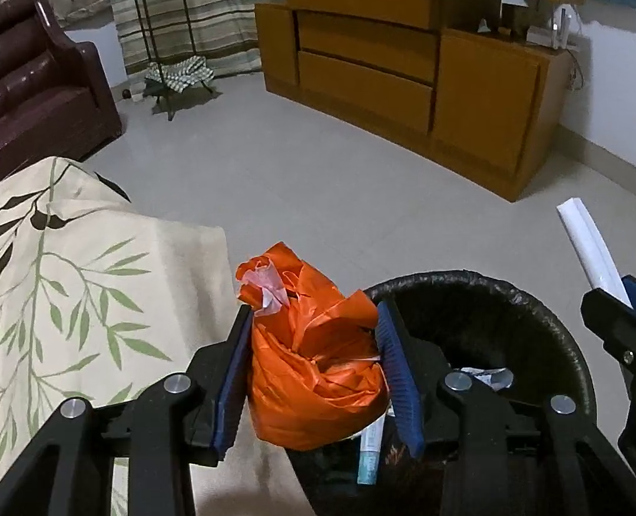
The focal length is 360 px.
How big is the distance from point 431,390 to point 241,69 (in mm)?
2223

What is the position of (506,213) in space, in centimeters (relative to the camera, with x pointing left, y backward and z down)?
(-60.1, -103.6, -13.0)

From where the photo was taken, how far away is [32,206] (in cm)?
27.2

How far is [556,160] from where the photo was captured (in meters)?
1.211

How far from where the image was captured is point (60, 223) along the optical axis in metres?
0.244

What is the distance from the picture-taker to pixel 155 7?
1.452 meters

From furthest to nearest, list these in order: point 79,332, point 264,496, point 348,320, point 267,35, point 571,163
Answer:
point 267,35 > point 571,163 > point 79,332 > point 264,496 > point 348,320

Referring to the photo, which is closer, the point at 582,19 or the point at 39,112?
the point at 582,19

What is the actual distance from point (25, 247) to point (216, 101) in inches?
69.23

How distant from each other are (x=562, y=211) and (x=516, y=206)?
107.0 cm

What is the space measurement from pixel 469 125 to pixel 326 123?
0.657 m

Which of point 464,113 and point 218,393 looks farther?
point 464,113

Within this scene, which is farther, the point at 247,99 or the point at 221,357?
the point at 247,99

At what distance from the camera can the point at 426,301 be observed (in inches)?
12.27

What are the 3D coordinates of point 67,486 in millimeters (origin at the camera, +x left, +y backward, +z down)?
(45, -44, 43)

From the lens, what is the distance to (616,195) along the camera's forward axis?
3.478 feet

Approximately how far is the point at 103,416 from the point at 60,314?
0.453ft

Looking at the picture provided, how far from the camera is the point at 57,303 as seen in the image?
0.174m

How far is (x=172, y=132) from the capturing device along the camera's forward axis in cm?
155.7

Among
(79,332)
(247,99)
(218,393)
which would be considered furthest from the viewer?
(247,99)

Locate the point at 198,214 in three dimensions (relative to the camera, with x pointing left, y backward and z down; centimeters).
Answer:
(39.6, -114.6, -14.0)

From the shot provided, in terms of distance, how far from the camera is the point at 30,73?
1.289 m

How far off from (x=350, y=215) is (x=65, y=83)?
165.9 cm
